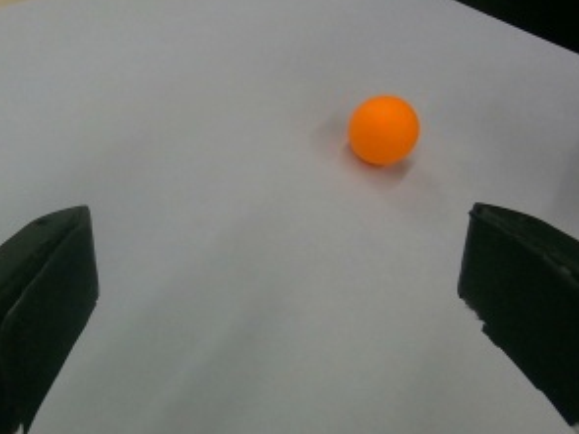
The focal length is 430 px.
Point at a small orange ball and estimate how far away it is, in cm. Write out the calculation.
Location: (383, 124)
Edges: (348, 130), (419, 130)
Size in the image = 419 - 348 = 71 px
Physical size: about 3.8 cm
Depth = focal length * physical size / size in the image = 430 * 3.8 / 71 = 23.0 cm
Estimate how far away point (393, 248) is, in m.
0.222
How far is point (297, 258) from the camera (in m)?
0.212
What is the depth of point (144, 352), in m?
0.174
